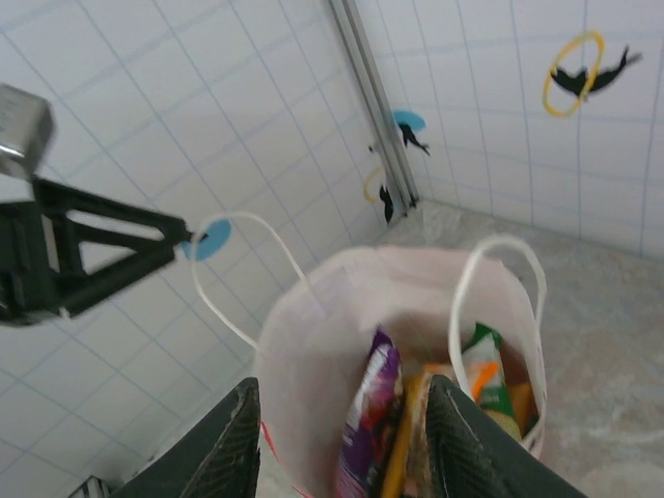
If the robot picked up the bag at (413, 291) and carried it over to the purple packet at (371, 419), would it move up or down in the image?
down
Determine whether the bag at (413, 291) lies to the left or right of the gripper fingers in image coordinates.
right
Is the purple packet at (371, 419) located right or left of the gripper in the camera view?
right
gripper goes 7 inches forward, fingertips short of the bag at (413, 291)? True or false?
true
